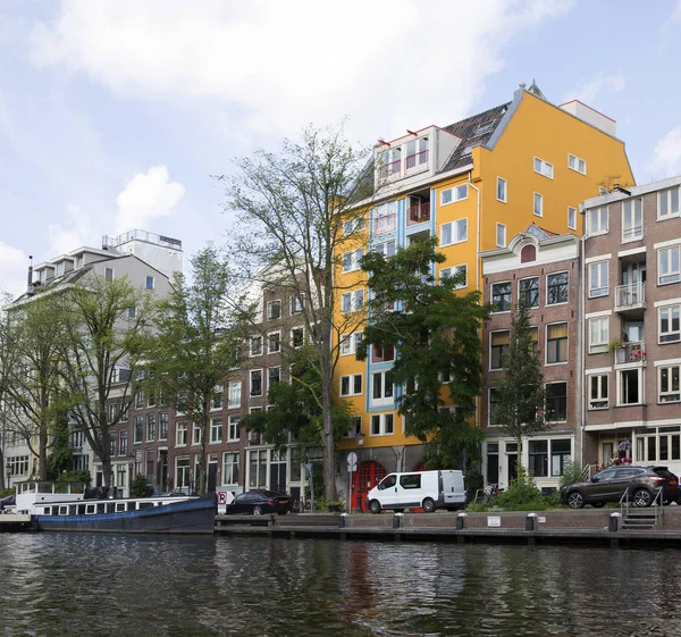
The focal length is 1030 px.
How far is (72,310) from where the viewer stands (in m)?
75.9

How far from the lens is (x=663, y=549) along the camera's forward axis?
35.8m

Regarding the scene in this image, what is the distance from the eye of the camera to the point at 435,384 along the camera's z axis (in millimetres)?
58875

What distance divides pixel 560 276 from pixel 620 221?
468 centimetres

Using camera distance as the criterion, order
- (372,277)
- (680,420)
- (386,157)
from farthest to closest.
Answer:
1. (386,157)
2. (372,277)
3. (680,420)

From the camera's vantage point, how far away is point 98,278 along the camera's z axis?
77.4 metres

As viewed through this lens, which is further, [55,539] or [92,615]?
[55,539]

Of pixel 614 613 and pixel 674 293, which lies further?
pixel 674 293

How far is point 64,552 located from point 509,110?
1647 inches

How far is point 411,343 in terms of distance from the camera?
60.5m

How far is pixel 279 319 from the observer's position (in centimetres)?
7694

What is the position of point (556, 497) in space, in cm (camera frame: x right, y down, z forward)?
(992, 823, 4741)

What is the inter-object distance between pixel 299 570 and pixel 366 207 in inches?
1260

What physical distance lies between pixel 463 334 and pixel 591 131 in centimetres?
2476

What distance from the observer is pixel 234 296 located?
216 ft

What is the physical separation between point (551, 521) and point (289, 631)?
22.9 meters

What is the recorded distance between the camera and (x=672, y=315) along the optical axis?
2116 inches

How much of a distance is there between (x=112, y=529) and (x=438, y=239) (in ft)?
86.9

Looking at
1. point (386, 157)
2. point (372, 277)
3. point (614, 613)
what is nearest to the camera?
point (614, 613)

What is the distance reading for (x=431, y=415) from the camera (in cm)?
5878

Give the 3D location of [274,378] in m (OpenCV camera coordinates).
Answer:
(-5.09, 4.62, 79.25)

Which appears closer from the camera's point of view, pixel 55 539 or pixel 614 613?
pixel 614 613

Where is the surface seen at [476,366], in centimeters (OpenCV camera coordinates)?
(783, 275, 5966)
